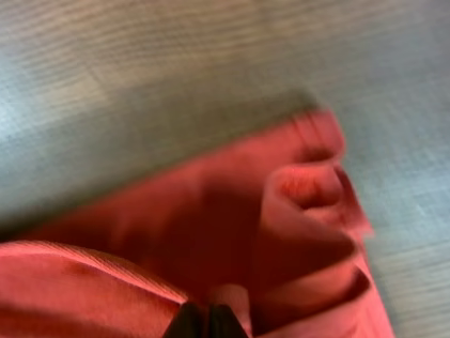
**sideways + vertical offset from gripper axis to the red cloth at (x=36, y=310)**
Left 100 mm, down 72 mm.

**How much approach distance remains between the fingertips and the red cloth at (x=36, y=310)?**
Around 78 mm.

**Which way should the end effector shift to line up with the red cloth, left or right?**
Left.

